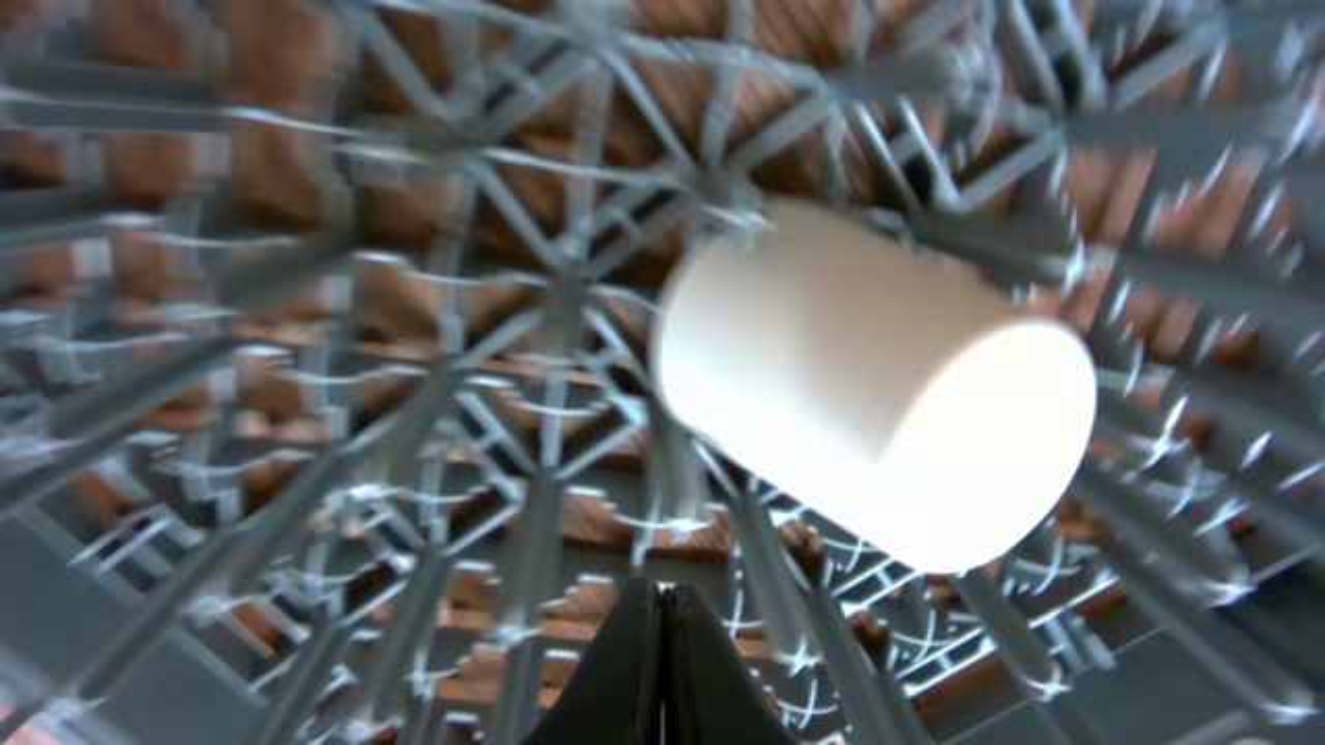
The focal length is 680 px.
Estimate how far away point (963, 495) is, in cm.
13.4
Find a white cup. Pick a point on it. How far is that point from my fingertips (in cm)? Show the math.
Where the fingertips would meet: at (657, 612), depth ≈ 9.5 cm
White cup: at (858, 371), depth ≈ 13.2 cm
Forward = object depth − fingertip depth = 13.2 − 9.5 = 3.7 cm
Right of the fingertips ≈ 3.9 cm
Down from the fingertips ≈ -3.4 cm
Straight-line distance = √(forward² + right² + down²) = √(3.7² + 3.9² + (-3.4)²) = 6.4 cm
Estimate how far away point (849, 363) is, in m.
0.134
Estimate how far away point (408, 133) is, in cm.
20.1
